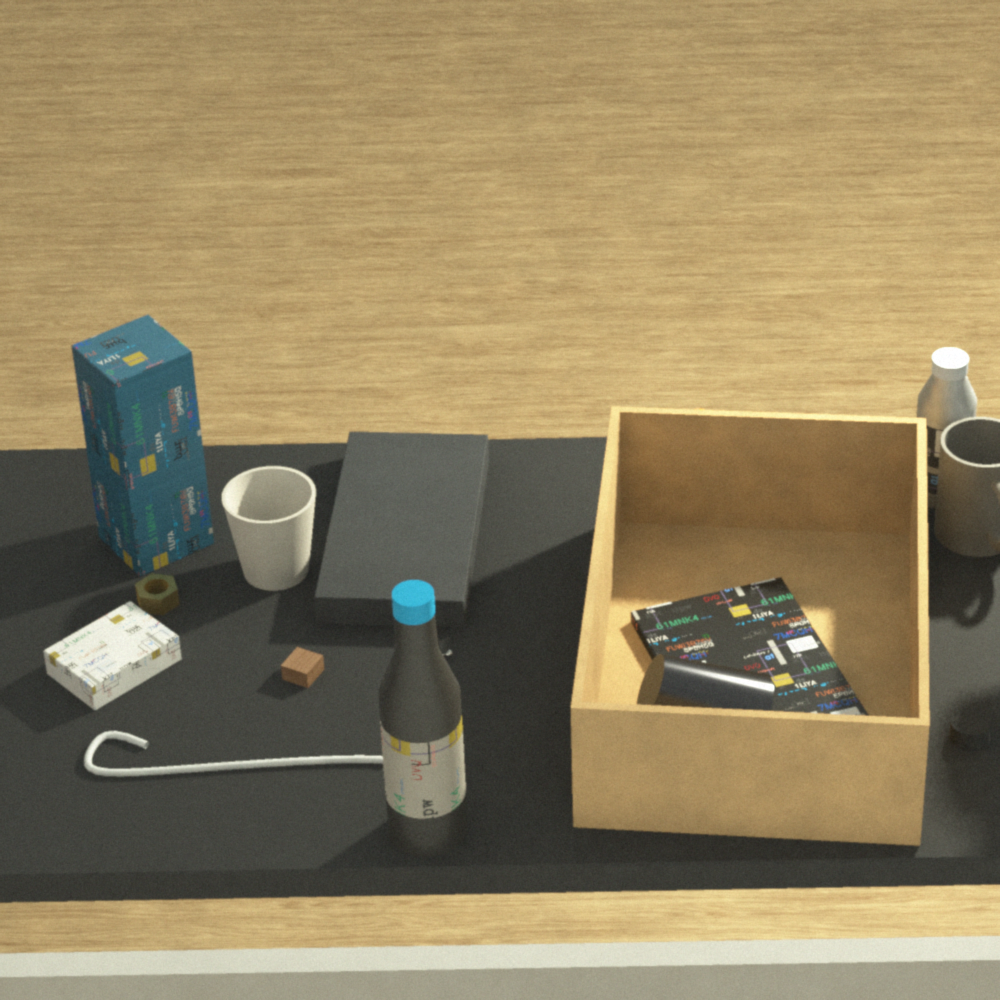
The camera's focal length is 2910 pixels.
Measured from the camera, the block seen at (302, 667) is 234 centimetres away.
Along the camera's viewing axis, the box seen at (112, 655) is 234 centimetres out.
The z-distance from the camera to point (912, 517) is 242 centimetres.
